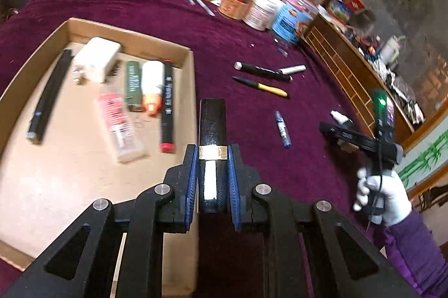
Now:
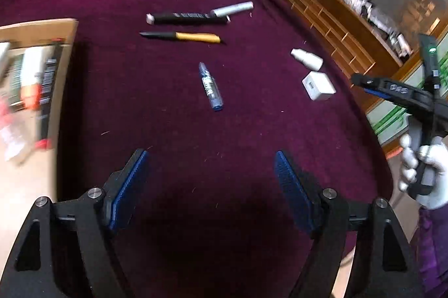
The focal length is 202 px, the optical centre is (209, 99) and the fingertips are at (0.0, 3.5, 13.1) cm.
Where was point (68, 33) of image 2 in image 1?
[184, 59]
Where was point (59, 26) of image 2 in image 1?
[176, 50]
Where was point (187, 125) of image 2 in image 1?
[268, 155]
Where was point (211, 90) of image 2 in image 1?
[284, 132]
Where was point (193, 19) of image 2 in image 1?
[267, 74]
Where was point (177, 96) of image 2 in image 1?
[261, 132]
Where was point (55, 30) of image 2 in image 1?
[170, 52]
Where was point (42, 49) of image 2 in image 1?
[161, 65]
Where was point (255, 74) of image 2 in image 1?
[308, 126]
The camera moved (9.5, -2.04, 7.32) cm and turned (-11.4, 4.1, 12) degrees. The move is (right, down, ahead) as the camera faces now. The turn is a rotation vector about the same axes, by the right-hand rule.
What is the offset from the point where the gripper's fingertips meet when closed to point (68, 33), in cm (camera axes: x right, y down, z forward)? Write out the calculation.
Same point in image 1: (184, 59)
Lens distortion: too large to triangulate
Depth ≈ 19.9 cm
Right of the camera ≈ -17.9 cm
Down from the camera ≈ -8.4 cm
Offset = (right, down, depth) - fingertips = (-17.9, -8.4, 19.9) - (0.0, 3.5, 13.1) = (-17.9, -11.9, 6.8) cm
Between the fingers? no
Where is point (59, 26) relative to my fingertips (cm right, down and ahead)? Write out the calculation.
Same point in image 1: (176, 50)
Lens distortion: too large to triangulate
Depth ≈ 18.7 cm
Right of the camera ≈ -18.6 cm
Down from the camera ≈ -9.2 cm
Offset = (right, down, depth) - fingertips = (-18.6, -9.2, 18.7) - (0.0, 3.5, 13.1) = (-18.6, -12.7, 5.6) cm
Between the fingers? no
